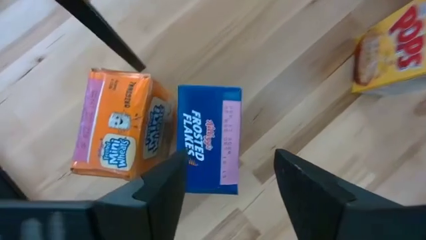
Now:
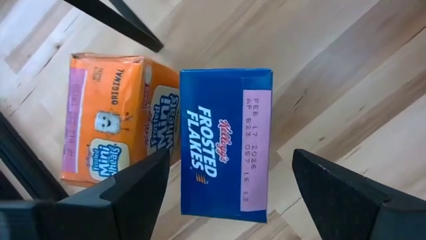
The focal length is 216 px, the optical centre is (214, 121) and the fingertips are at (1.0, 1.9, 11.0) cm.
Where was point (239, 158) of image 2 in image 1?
[220, 147]
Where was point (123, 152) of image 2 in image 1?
[131, 144]
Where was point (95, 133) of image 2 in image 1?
[108, 129]
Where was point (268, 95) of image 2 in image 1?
[238, 104]
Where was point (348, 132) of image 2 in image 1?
[292, 141]
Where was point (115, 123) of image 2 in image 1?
[126, 122]
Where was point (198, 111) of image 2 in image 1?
[191, 113]
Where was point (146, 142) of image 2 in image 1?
[144, 140]
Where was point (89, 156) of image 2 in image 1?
[101, 148]
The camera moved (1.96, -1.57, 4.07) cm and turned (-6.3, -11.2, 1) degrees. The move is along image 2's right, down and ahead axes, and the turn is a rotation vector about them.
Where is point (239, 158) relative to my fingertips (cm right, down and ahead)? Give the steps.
In image 1: (220, 147)
Lens distortion: small
With the camera's turn undone = (220, 147) rotated by (6.3, 11.2, -1) degrees = (263, 123)
Disparity in y = 123 − 158 = -35 px
Pixels from centre = 123 − 121 = 2 px
Depth = (focal length × move down − pixels from centre × move ahead) ÷ disparity = (216 × (-1.57) − 2 × 4.07) ÷ (-35) = (-339.12 − 8.14) ÷ (-35) = -347.26 ÷ (-35) = 9.9 cm
Right of the camera = (x − centre x) × depth ÷ focal length = (239 − 214) × 9.9 ÷ 216 = 1.1 cm
Down from the camera = (y − centre y) × depth ÷ focal length = (158 − 121) × 9.9 ÷ 216 = 1.7 cm
From the fingertips = (right, down, depth) − fingertips = (1.1, 1.7, 9.9) − (1.0, 1.9, 11.0) = (0.1, -0.2, -1.1) cm
Between the fingers? yes
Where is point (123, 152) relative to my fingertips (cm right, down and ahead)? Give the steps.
In image 1: (131, 144)
Lens distortion: small
With the camera's turn undone = (131, 144) rotated by (6.3, 11.2, -1) degrees = (177, 121)
Disparity in x = 177 − 123 = 54 px
Pixels from centre = 177 − 214 = -37 px
Depth = (focal length × move right − pixels from centre × move ahead) ÷ disparity = (216 × 1.96 − (-37) × 4.07) ÷ 54 = (423.36 − (-150.59)) ÷ 54 = 573.95 ÷ 54 = 10.6 cm
Right of the camera = (x − centre x) × depth ÷ focal length = (123 − 214) × 10.6 ÷ 216 = -4.5 cm
Down from the camera = (y − centre y) × depth ÷ focal length = (152 − 121) × 10.6 ÷ 216 = 1.5 cm
From the fingertips = (right, down, depth) − fingertips = (-4.5, 1.5, 10.6) − (1.0, 1.9, 11.0) = (-5.5, -0.4, -0.4) cm
Between the fingers? no
